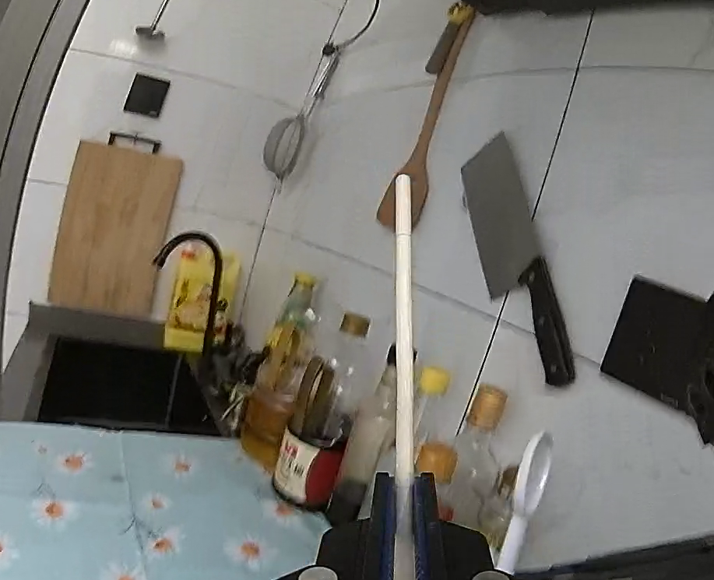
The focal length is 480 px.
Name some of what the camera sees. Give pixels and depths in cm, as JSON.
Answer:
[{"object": "cutting board", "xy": [118, 230], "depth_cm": 98.5}, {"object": "hanging cleaver", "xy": [511, 230], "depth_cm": 47.8}, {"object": "long pale chopstick", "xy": [405, 329], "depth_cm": 13.6}]

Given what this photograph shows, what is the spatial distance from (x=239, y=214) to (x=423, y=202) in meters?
0.62

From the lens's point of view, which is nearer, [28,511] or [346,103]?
[28,511]

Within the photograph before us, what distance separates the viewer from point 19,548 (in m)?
0.34

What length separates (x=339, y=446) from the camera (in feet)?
1.86

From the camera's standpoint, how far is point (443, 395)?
0.47m

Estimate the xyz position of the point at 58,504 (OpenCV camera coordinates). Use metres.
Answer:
(-0.345, 0.220, 0.426)

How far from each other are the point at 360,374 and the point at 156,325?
68.5 centimetres

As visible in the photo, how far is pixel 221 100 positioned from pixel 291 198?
0.30m

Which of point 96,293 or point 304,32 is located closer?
point 96,293

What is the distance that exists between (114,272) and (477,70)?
2.787 feet

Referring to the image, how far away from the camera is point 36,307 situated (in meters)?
0.93

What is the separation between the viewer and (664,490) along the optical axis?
0.963ft

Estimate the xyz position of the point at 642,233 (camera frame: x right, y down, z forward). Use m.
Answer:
(0.243, -0.057, 0.363)

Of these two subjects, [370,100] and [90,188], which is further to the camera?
[90,188]

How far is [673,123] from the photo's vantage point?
1.145 feet

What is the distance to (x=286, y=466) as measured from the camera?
0.58 m

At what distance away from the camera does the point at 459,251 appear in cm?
56.1
